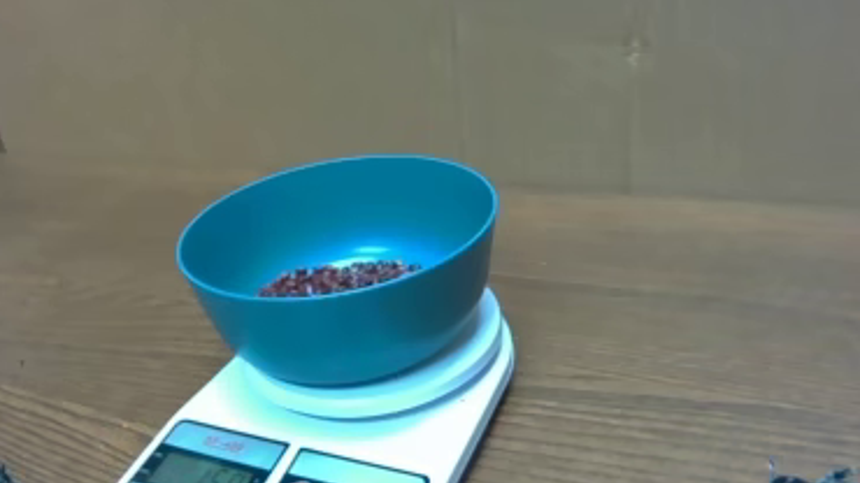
Using the white scale near (291, 481) as the origin, is the blue bowl near (347, 210) up or down along the image's vertical axis?
(A) down
(B) up
B
Is the width of the blue bowl near (347, 210) small enough for fingers that open to 22 cm?
(A) No
(B) Yes
B
